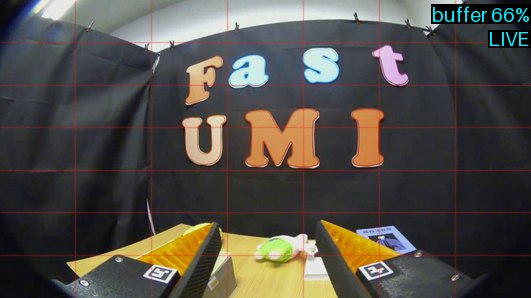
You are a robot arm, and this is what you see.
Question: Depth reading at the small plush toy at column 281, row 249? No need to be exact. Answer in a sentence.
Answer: I'd say 22 in.

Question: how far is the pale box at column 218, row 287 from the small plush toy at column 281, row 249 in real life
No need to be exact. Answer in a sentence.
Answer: The distance is about 11 in.

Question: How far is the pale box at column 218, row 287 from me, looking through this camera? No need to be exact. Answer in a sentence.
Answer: I'd say 13 in.

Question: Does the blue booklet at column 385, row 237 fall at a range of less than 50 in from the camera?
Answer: Yes.

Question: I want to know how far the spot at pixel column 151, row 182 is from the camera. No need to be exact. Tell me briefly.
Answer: Looks like 44 in.

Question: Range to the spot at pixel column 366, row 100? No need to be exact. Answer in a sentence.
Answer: The camera is 33 in from the spot at pixel column 366, row 100.

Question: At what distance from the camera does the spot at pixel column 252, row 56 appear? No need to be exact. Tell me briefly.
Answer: About 40 in.

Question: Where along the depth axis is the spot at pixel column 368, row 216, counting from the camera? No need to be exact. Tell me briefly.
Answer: 32 in.

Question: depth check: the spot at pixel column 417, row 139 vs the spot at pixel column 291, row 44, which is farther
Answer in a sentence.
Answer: The farther one is the spot at pixel column 291, row 44.

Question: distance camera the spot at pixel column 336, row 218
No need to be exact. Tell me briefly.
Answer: Roughly 33 in from the viewpoint.

